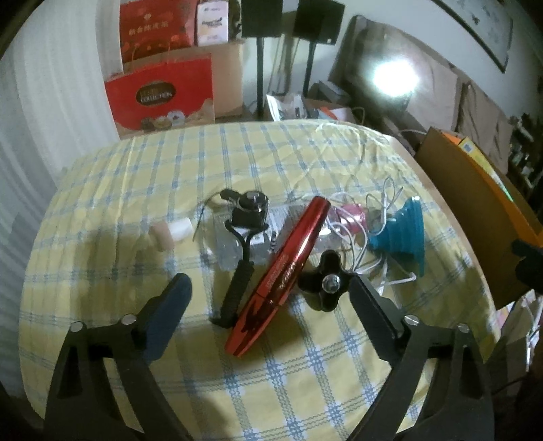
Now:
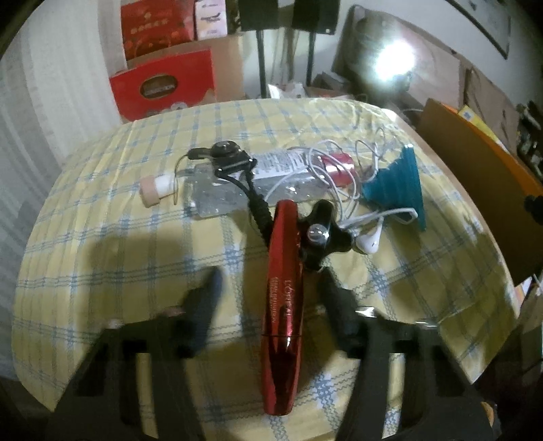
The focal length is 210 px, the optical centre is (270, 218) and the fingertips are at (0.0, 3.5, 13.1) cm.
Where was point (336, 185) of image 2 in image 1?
[348, 236]
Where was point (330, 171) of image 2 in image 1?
[343, 223]
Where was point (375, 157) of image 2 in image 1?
[384, 209]
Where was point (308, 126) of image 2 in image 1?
[316, 160]
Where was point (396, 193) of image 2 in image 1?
[401, 243]
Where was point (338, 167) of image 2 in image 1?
[350, 219]
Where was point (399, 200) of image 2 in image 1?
[402, 249]
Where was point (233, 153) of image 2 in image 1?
[261, 206]
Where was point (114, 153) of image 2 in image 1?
[115, 178]
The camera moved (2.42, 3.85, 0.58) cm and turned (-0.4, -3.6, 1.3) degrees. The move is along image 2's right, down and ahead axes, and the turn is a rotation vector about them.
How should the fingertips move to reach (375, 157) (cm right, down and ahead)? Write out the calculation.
In image 1: (384, 209)
Lens distortion: too large to triangulate
Depth by eye ≈ 15.3 cm
Right of the camera ≈ 8.8 cm
Down from the camera ≈ -5.1 cm
Offset = (right, down, depth) − fingertips = (8.8, -5.1, 15.3) − (0.0, 3.5, 13.1) = (8.8, -8.6, 2.2) cm
Between the fingers? no
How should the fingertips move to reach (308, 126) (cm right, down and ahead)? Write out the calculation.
In image 1: (316, 160)
Lens distortion: too large to triangulate
Depth by eye ≈ 23.4 cm
Right of the camera ≈ 4.7 cm
Down from the camera ≈ -11.1 cm
Offset = (right, down, depth) − fingertips = (4.7, -11.1, 23.4) − (0.0, 3.5, 13.1) = (4.7, -14.6, 10.3) cm
Between the fingers? no
